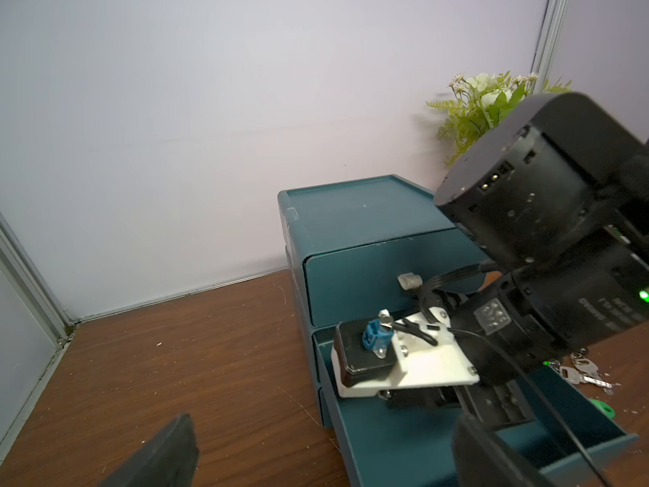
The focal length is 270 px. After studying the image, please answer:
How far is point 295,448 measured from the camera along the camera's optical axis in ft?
0.979

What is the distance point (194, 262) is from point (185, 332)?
17.2 centimetres

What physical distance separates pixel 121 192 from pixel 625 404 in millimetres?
814

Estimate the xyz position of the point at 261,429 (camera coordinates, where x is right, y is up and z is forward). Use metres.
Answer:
(-0.078, -0.215, 0.320)

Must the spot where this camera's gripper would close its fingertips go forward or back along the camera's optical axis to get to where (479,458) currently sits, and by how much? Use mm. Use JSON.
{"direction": "back", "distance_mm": 19}

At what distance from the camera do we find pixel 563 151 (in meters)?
0.123

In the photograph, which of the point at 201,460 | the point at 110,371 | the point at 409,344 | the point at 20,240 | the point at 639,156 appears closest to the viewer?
the point at 639,156

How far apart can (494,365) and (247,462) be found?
0.914 ft

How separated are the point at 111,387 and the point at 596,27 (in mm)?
1186

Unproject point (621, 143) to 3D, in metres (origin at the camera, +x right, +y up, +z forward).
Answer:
(0.123, 0.038, 0.117)

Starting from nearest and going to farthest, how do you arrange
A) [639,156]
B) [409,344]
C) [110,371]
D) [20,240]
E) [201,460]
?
[639,156], [409,344], [201,460], [110,371], [20,240]

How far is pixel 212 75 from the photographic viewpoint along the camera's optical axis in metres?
0.496

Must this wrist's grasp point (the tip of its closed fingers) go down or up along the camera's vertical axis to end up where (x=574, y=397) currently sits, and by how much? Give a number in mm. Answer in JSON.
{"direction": "down", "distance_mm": 58}

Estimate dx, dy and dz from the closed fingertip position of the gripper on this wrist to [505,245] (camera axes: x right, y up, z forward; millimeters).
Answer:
(91, 56, 46)

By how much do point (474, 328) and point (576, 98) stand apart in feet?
0.407

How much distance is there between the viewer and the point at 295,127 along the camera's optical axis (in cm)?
57.8

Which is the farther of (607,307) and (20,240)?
(20,240)

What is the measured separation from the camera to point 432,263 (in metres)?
0.250

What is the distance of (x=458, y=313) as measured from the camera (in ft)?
0.634

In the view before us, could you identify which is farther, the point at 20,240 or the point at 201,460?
the point at 20,240

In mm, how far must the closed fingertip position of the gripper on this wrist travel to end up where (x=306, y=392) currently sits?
300

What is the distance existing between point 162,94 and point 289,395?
50.2 centimetres

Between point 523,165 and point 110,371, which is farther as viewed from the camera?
point 110,371

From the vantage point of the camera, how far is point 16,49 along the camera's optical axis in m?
0.408

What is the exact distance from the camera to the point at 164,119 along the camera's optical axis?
1.623 ft

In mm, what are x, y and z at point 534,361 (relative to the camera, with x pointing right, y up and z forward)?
(125, -66, 158)

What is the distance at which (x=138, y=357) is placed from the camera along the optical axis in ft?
1.435
